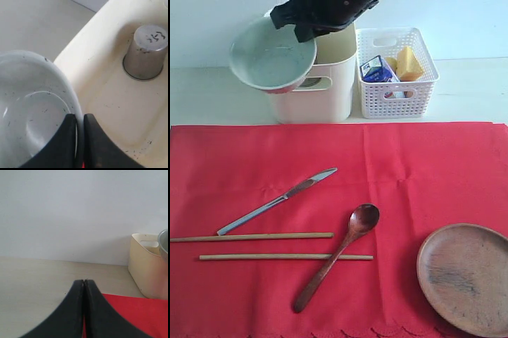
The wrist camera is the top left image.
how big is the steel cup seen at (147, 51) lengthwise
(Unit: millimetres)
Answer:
Around 100 millimetres long.
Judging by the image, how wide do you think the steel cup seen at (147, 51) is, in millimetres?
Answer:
The steel cup seen at (147, 51): about 63 millimetres.
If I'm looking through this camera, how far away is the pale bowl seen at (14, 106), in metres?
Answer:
0.161 metres.
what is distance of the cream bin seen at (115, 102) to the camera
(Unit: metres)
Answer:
That's 0.325 metres.
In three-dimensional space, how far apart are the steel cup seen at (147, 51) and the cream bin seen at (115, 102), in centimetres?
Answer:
Approximately 10.7 centimetres.
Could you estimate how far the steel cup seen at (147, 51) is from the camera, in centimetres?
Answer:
It's roughly 28.2 centimetres from the lens.
